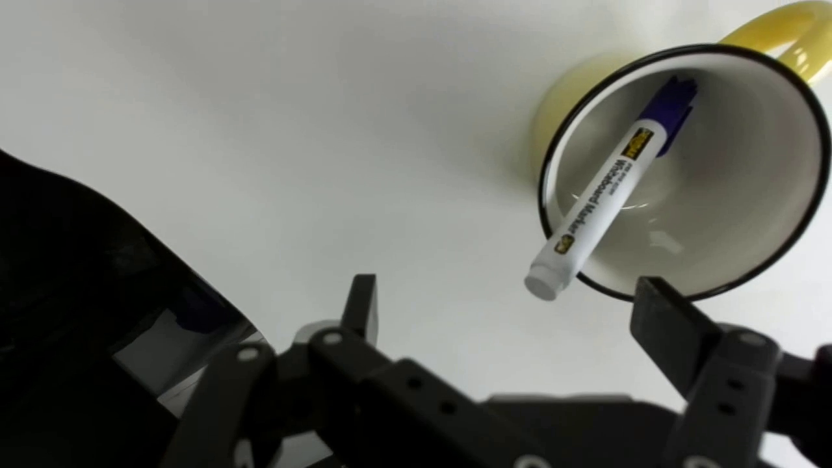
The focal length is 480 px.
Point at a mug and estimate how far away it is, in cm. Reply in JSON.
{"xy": [720, 207], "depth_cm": 20.3}
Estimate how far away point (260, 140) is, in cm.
27.2
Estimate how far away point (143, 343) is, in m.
0.628
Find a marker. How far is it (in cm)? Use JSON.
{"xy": [559, 262], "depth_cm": 15.8}
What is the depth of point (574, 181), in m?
0.257
